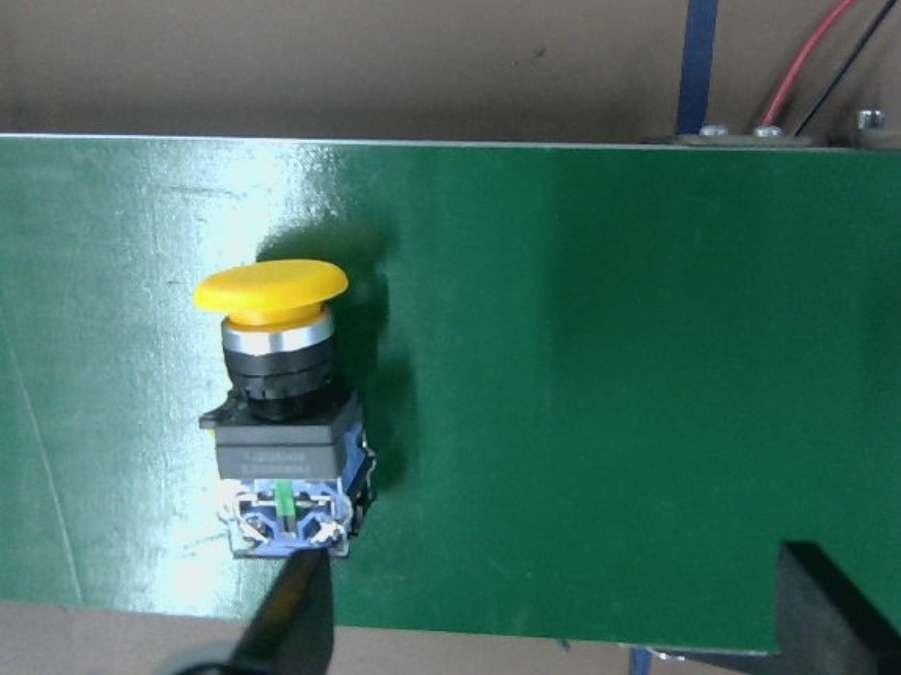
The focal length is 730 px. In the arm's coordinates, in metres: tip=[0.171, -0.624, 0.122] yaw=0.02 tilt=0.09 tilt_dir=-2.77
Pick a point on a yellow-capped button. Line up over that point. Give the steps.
Yellow-capped button: at (281, 291)
Where the gripper would land: (551, 466)
Offset right in the image ~ -0.068 m
Offset up in the image ~ 0.056 m
Image right, in the arm's axes = (cos(yaw), sin(yaw)) = (cos(0.02), sin(0.02)) = (1.000, 0.020)
Image up, in the arm's axes = (-sin(yaw), cos(yaw)) = (-0.020, 1.000)
Move = offset right * image right + offset up * image up = -0.068 * (1.000, 0.020) + 0.056 * (-0.020, 1.000) = (-0.069, 0.055) m
Goal = tip + move = (0.171, -0.624) + (-0.069, 0.055) = (0.102, -0.569) m
Length of the move = sqrt((-0.069)**2 + 0.055**2) = 0.088 m
Lined up before moving (within 0.02 m)? 0.088 >= 0.02, so no
